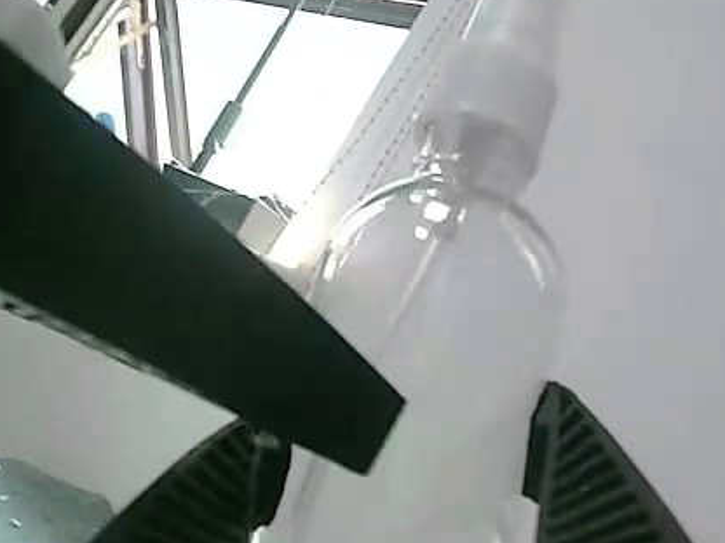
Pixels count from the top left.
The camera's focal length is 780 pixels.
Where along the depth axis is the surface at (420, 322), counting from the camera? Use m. Somewhere near 0.122m.
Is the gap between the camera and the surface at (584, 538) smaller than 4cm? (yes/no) No.
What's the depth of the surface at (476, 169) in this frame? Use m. 0.121m.
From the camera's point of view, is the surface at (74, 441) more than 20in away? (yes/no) Yes.
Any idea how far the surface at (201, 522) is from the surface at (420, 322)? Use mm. roughly 43mm
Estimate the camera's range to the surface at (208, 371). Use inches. Approximately 4.3in.
